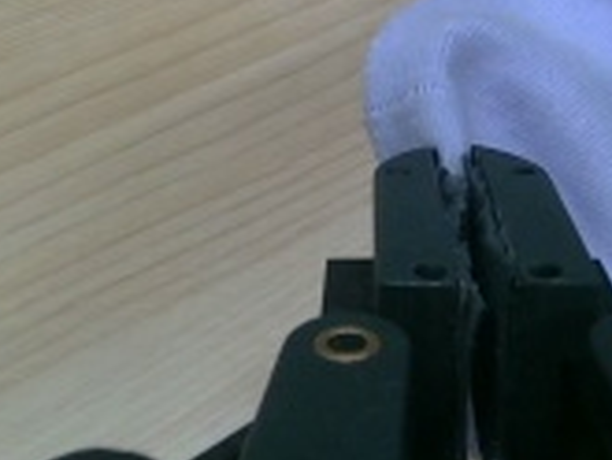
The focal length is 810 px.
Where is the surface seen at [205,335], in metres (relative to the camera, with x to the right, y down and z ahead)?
(-0.023, 0.024, 0.192)

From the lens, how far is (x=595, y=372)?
2.67 inches

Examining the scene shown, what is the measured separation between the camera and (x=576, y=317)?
7.4cm

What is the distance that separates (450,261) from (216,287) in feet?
0.40

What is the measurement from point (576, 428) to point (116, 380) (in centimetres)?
13.1

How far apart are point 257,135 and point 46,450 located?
0.09 metres

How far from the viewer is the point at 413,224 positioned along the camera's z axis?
0.09 metres

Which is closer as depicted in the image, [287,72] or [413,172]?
[413,172]

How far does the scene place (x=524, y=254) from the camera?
7.8 cm

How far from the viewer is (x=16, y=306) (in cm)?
19.5

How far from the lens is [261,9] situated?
23.7 centimetres

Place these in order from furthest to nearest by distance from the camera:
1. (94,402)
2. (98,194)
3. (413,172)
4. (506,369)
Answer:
(98,194) → (94,402) → (413,172) → (506,369)

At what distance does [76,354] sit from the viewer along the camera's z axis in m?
0.19

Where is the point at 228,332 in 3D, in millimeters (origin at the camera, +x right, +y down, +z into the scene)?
(-18, 23, 192)

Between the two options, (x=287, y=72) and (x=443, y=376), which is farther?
(x=287, y=72)

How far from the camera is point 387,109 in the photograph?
111mm

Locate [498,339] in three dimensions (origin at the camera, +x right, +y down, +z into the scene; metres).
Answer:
(0.019, 0.011, 0.078)

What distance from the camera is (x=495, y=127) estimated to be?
0.373ft

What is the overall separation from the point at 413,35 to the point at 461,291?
50 millimetres

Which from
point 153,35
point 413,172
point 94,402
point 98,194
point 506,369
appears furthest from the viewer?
point 153,35

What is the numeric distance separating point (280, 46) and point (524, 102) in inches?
5.06
